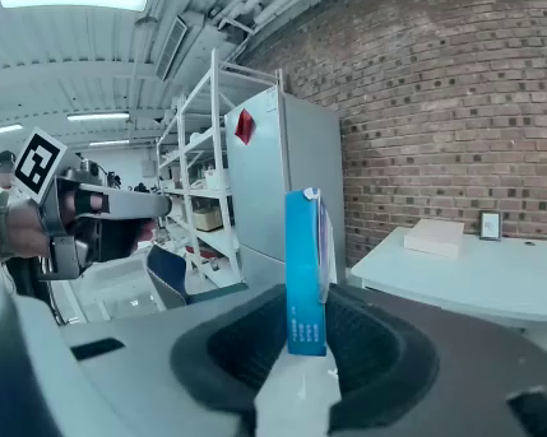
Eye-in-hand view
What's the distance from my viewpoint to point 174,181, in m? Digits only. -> 2.60
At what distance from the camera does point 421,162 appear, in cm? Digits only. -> 80
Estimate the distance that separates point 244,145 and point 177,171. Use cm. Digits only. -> 295
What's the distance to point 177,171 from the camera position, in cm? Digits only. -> 338
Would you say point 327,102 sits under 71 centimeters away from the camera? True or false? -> False
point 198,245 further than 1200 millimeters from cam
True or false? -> True
